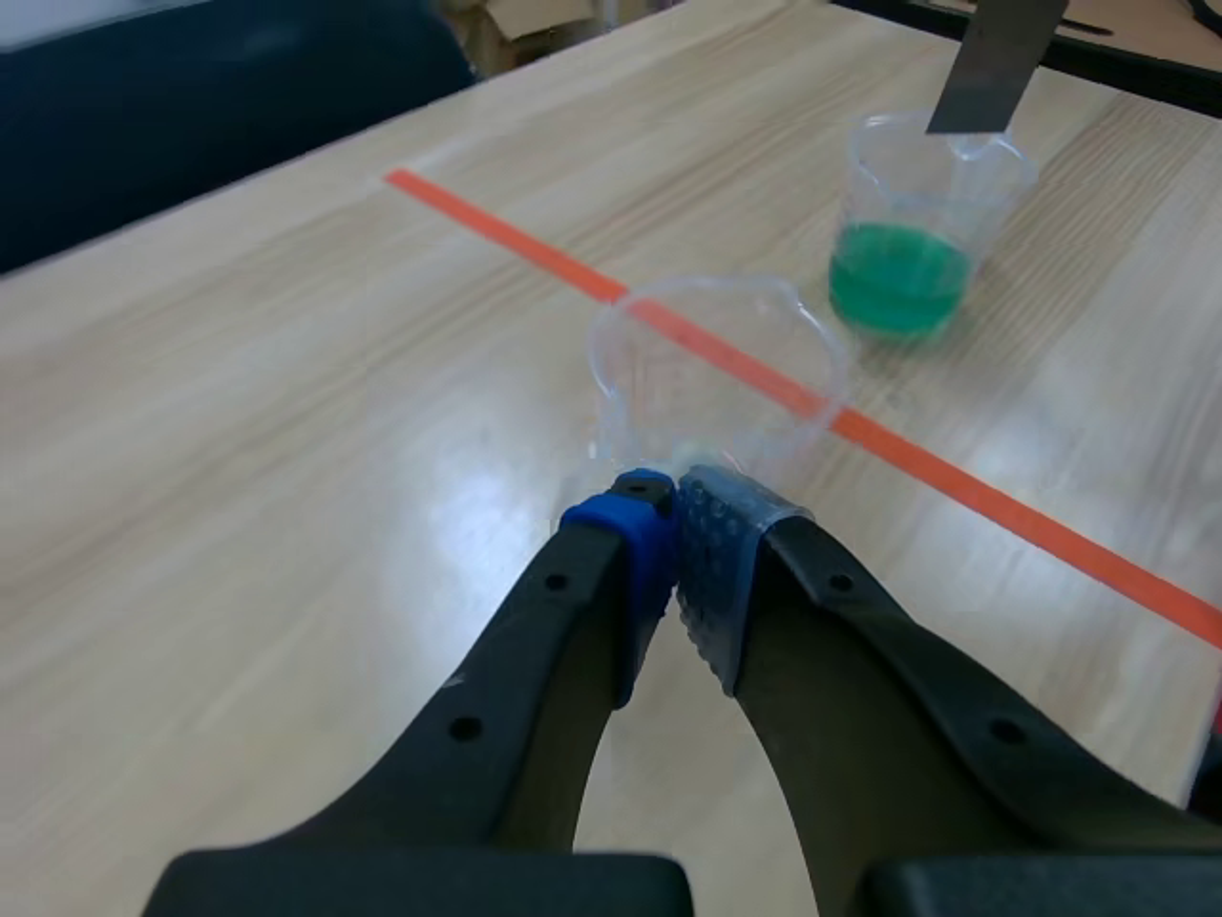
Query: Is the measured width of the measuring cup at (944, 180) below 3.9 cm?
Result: no
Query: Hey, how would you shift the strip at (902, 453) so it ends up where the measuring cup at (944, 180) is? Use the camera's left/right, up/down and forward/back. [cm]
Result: right 4.4 cm, then up 15.4 cm, then forward 5.3 cm
